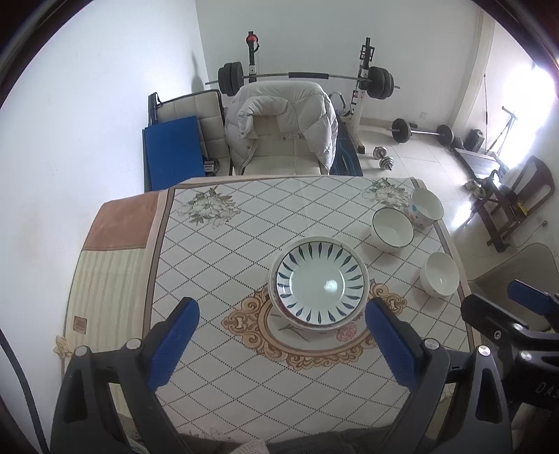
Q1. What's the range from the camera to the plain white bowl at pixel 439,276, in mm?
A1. 414mm

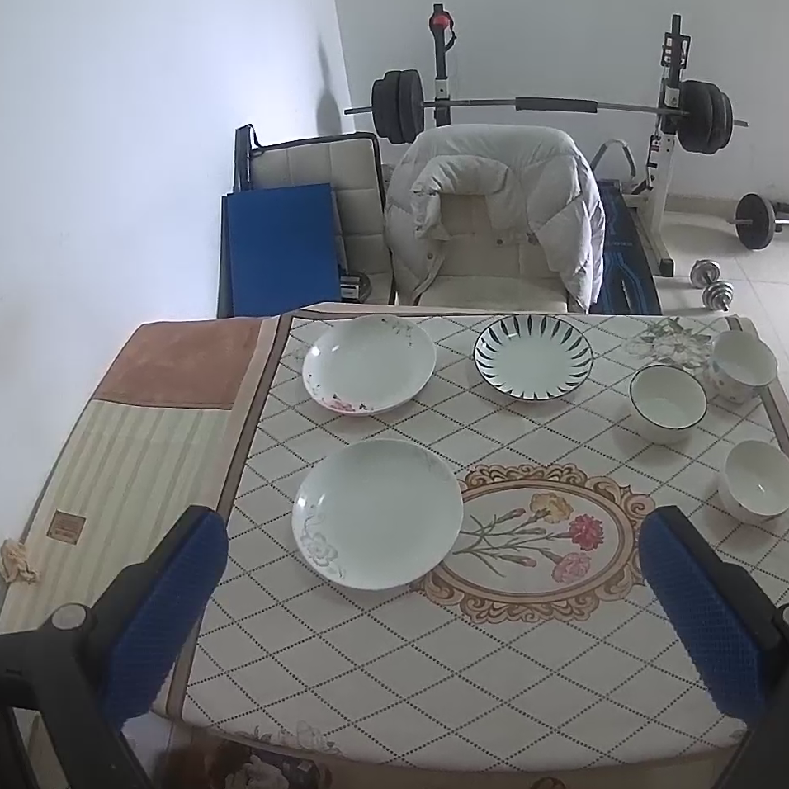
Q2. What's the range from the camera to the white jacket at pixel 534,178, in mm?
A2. 1166mm

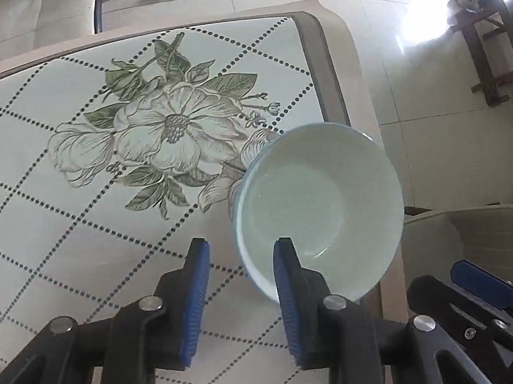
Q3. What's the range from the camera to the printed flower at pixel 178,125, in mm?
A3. 210mm

